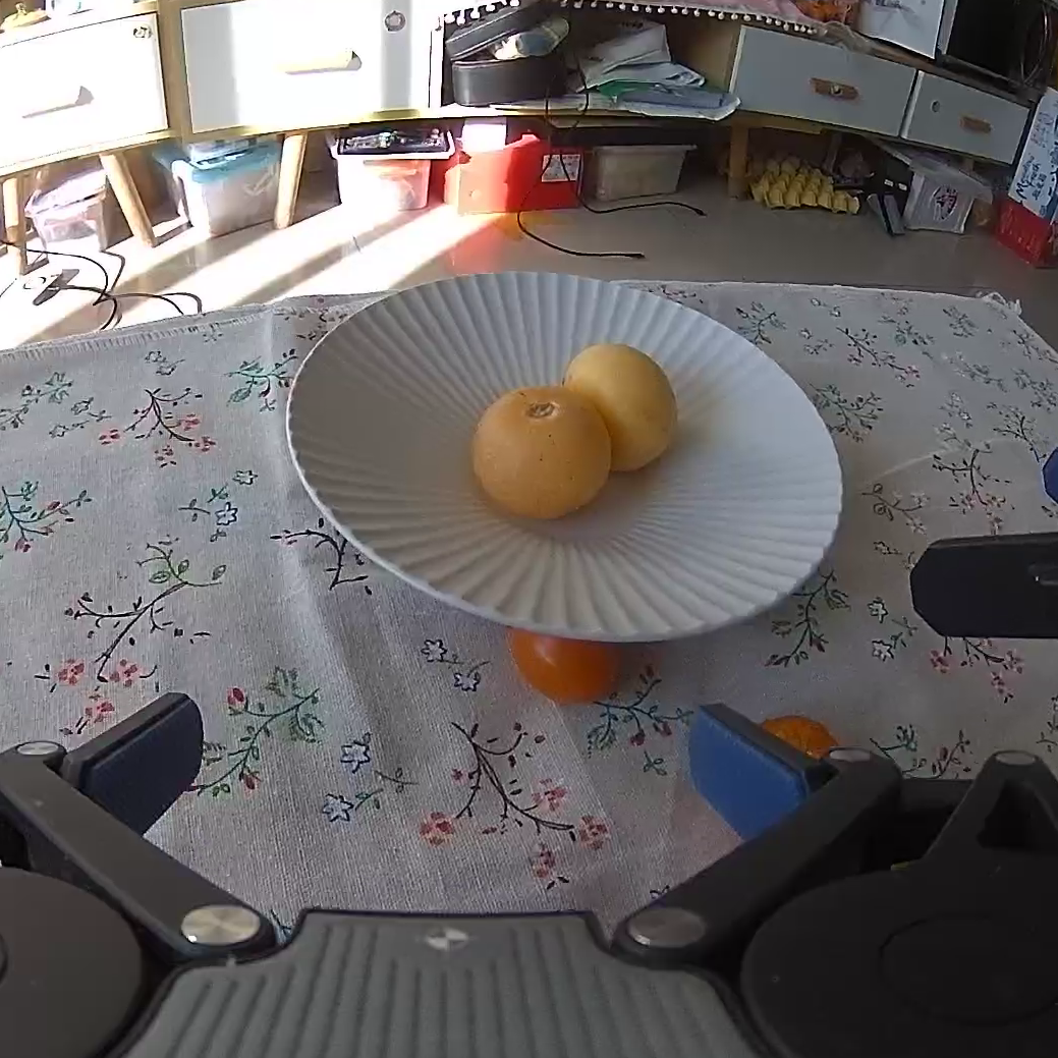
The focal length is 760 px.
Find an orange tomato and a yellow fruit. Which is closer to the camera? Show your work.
Orange tomato: pixel (563, 668), depth ≈ 23.2 cm
Yellow fruit: pixel (631, 392), depth ≈ 27.8 cm
Comparison: 23.2 < 27.8
Closer to the camera: orange tomato
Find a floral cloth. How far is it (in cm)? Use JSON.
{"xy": [94, 525], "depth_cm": 27.5}
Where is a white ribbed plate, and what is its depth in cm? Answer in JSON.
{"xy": [693, 544], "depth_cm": 26.4}
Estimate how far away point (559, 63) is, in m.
1.03
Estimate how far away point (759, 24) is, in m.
1.01
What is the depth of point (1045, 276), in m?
1.38
